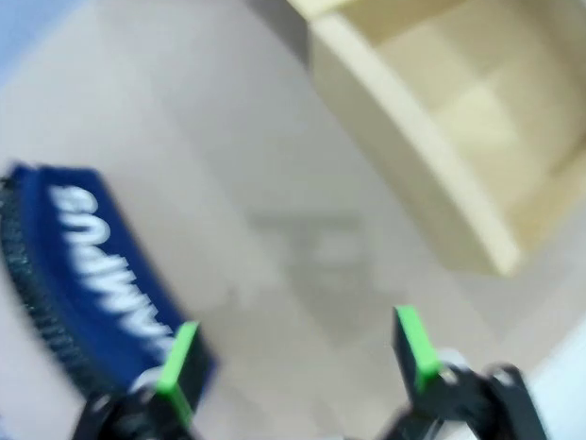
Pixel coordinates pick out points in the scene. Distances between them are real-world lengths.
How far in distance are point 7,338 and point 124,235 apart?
200 mm

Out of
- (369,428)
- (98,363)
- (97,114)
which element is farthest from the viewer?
(97,114)

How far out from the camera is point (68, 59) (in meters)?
0.284

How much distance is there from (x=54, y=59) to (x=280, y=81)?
263 millimetres

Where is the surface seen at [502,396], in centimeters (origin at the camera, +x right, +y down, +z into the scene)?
(6.1, 5.1, 7.7)

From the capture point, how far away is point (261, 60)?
0.890ft

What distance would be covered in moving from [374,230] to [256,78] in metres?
0.157

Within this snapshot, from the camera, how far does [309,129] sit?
26.4 centimetres

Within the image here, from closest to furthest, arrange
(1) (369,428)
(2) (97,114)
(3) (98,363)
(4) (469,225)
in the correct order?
(3) (98,363) < (4) (469,225) < (1) (369,428) < (2) (97,114)

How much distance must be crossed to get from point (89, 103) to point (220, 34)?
14.1 cm

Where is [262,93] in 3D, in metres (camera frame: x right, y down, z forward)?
(-0.025, -0.104, 0.268)

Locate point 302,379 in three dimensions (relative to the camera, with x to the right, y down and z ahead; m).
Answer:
(0.007, 0.124, 0.248)

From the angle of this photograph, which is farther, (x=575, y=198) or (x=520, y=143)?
(x=520, y=143)

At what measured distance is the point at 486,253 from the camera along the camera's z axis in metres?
0.176

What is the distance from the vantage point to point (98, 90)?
10.90 inches

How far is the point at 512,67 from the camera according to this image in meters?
0.261

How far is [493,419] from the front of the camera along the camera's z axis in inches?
3.08

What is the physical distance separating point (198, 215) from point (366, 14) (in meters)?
0.195

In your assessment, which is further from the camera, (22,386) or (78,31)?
(78,31)

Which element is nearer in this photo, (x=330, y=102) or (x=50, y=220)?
(x=50, y=220)

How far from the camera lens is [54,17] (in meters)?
0.294

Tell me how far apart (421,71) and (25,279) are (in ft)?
1.092

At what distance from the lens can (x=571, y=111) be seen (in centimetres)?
25.3
